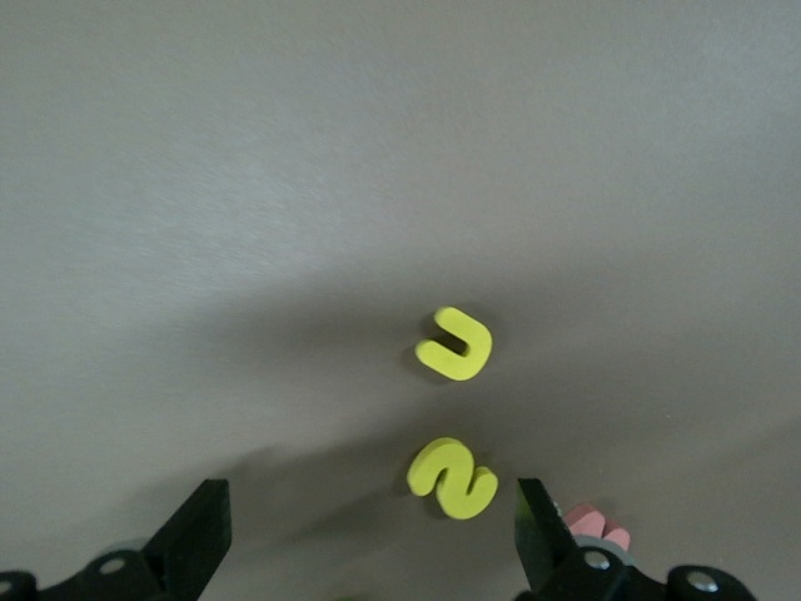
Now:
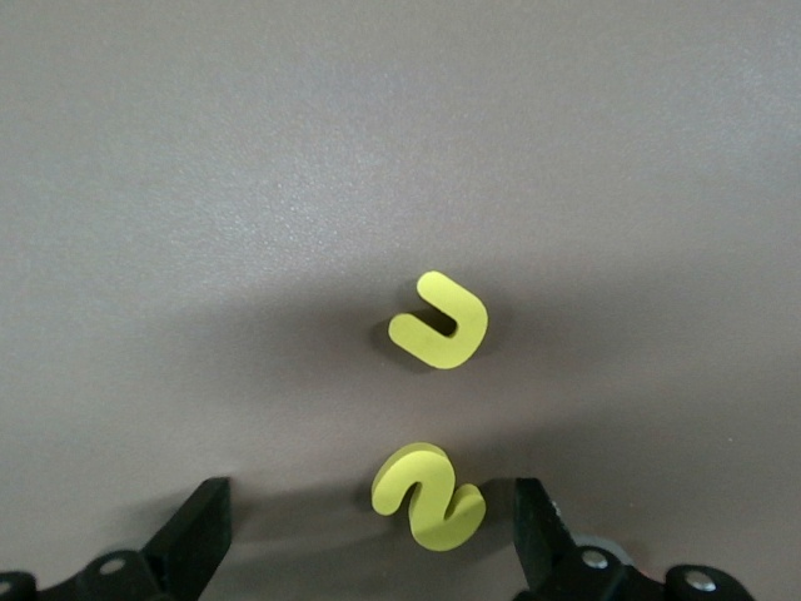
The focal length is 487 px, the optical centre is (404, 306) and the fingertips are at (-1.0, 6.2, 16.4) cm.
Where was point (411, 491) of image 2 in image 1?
[440, 475]
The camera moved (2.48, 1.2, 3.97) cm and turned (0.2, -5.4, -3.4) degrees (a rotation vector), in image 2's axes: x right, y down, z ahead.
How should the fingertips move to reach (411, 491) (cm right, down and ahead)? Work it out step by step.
Same point in image 1: (440, 475)
Lens distortion: small
Without the rotation = (440, 475) rotated by (-0.2, 5.4, 3.4) degrees = (476, 482)
Disparity in x = 476 - 411 = 65 px
Pixels from centre = 476 - 404 = 72 px
Depth = (focal length · move right - pixels from centre · move ahead) / disparity = (487 · 2.48 - 72 · 3.97) / 65 = (1207.76 - 285.84) / 65 = 921.92 / 65 = 14.2 cm
Right of the camera = (x - centre x) · depth / focal length = (411 - 404) · 14.2 / 487 = 0.2 cm
Down from the camera = (y - centre y) · depth / focal length = (491 - 306) · 14.2 / 487 = 5.4 cm
From the fingertips = (right, down, depth) - fingertips = (0.2, 5.4, 14.2) - (-1.0, 6.2, 16.4) = (1.2, -0.8, -2.2) cm
Between the fingers? yes
